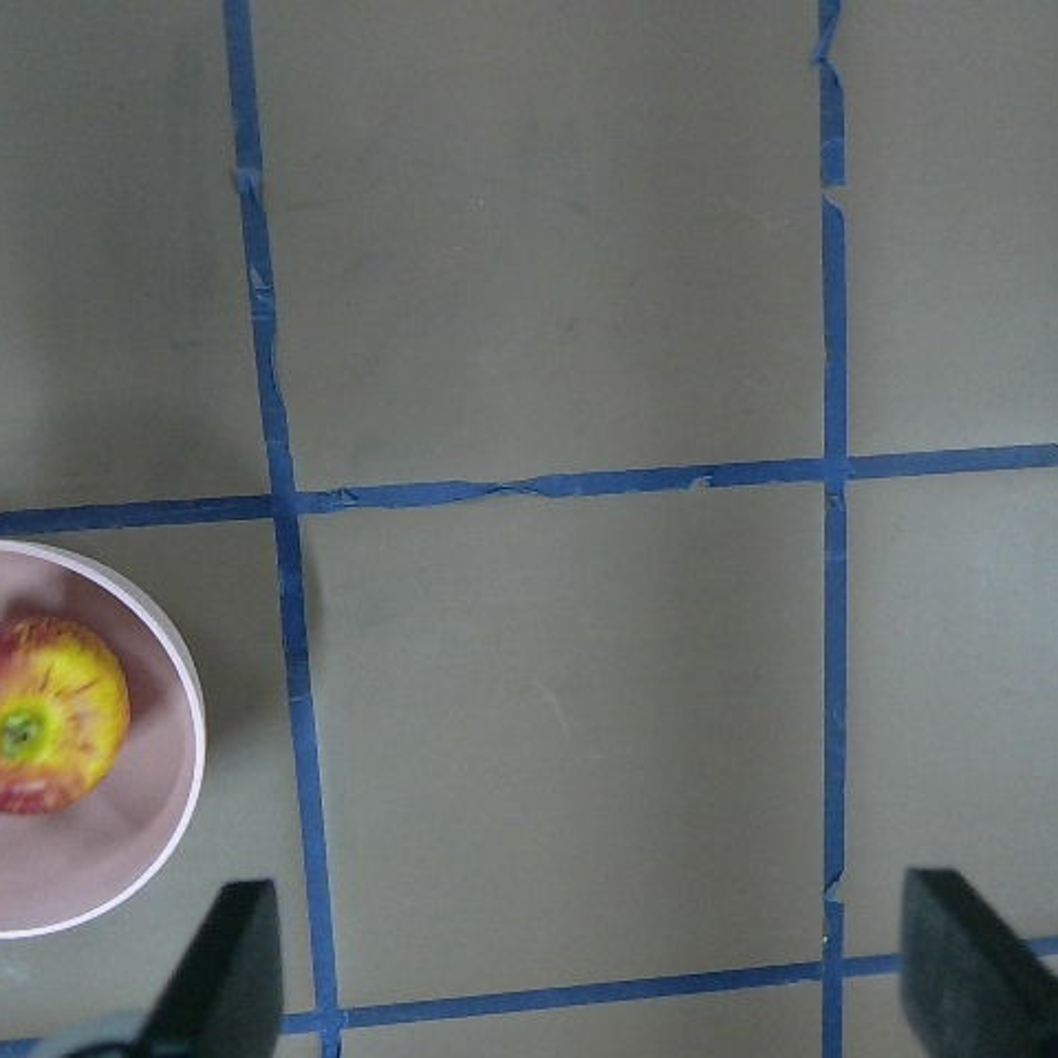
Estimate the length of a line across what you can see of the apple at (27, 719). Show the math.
True size: about 7.3 cm
Opposite edges: (27, 618), (27, 812)
Size in the image = 812 - 618 = 194 px
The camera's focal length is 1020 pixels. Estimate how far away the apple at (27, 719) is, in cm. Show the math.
Depth = focal length * true size / size in the image = 1020 * 7.3 / 194 = 38.4 cm
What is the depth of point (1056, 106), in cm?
42.2
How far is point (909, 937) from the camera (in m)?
0.14
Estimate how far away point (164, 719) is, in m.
0.43
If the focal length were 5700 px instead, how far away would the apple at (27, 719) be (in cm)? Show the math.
Depth = focal length * true size / size in the image = 5700 * 7.3 / 194 = 214.5 cm
